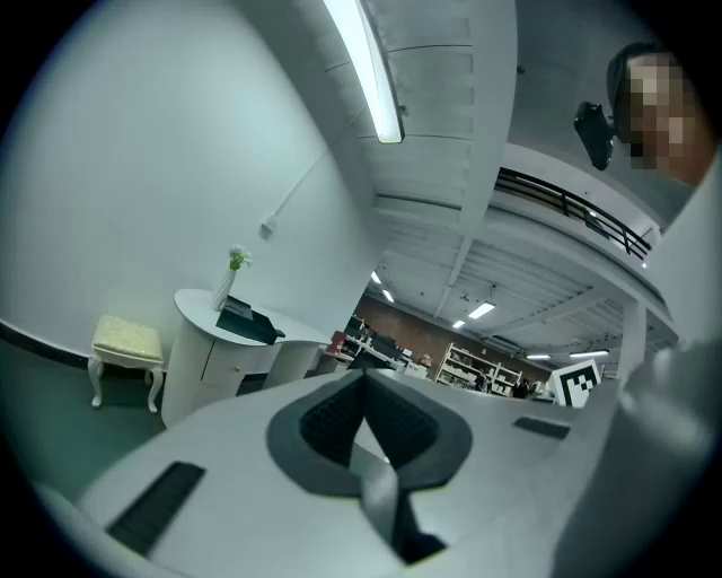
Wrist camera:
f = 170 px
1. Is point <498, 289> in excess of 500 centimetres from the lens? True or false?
false
